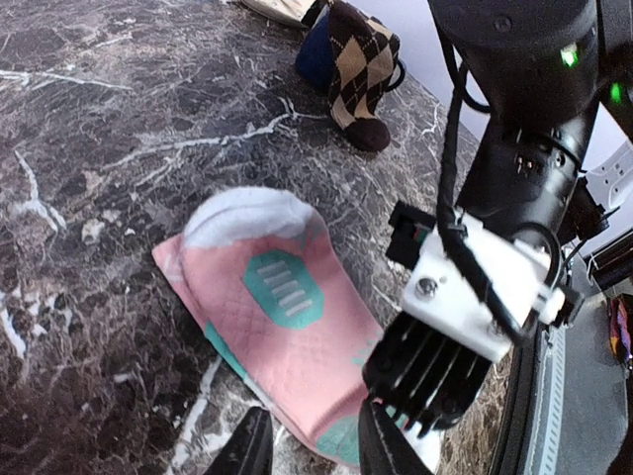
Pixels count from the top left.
[request] More than 10 cm between the camera and the spot at 531,427?
[reply] yes
[request] More than 20 cm between the camera and the spot at 494,124?
[reply] no
[request] More than 20 cm between the camera and the spot at 474,262?
[reply] no
[request] More than 10 cm between the camera and the spot at 147,160?
[reply] yes
[request] More than 40 cm between the camera and the spot at 344,450?
[reply] no
[request] More than 30 cm between the camera and the spot at 304,359?
[reply] no
[request] From this vantage point, how far off is the spot at 575,86? Reply in plain English.
[reply] From the lens, the spot at 575,86 is about 8.2 cm away.
